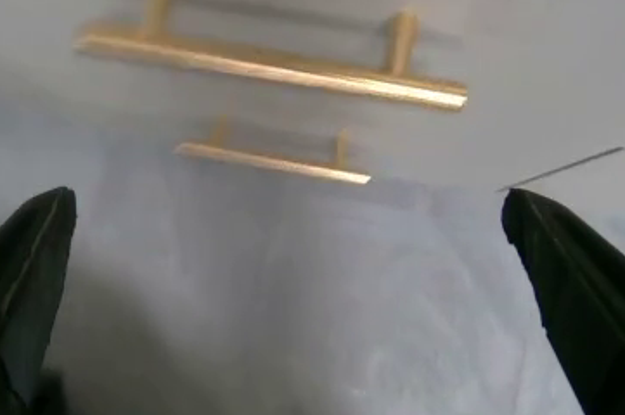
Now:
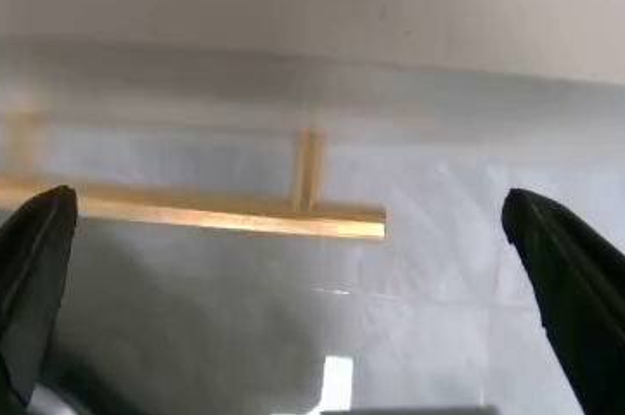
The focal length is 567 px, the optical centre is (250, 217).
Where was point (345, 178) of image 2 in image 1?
[373, 276]
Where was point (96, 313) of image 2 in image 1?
[114, 386]
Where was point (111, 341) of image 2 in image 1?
out of view
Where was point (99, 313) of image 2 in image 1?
[118, 387]
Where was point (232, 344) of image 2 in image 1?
out of view
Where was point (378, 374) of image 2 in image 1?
out of view
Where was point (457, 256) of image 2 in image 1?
[478, 369]
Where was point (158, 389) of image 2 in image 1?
out of view
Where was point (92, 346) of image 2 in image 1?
out of view
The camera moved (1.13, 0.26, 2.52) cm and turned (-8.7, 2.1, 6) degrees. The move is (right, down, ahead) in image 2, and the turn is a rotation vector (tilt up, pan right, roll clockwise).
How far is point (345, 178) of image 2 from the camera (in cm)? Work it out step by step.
Match in image 1: (373, 276)
Lens distortion: small
With the camera's turn undone = (373, 276) rotated by (8.7, -2.1, -6) degrees = (352, 178)
Disparity in x = 352 - 345 = 7 px, too small to triangulate
Depth by eye: about 59.9 cm
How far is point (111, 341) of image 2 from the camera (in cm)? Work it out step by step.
Match in image 1: out of view, so can't triangulate
Depth by eye: about 62.8 cm
